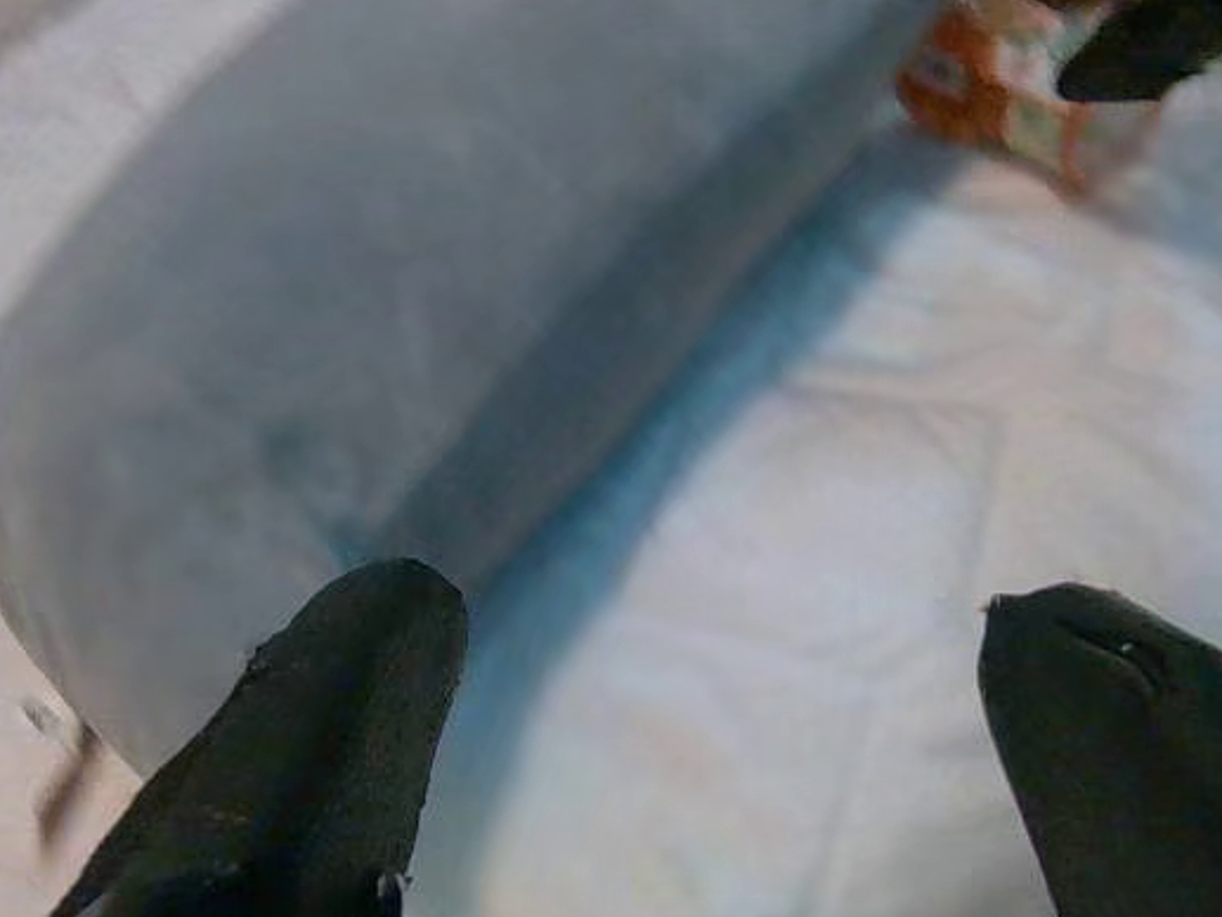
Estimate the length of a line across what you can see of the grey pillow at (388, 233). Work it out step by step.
True span ≈ 17.0 cm
Edges: (222, 71), (609, 449)
Span in pixels = sqrt((609 - 222)^2 + (449 - 71)^2) = 541 px
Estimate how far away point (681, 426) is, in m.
0.360
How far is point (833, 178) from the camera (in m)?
0.410
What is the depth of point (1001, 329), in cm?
34.9
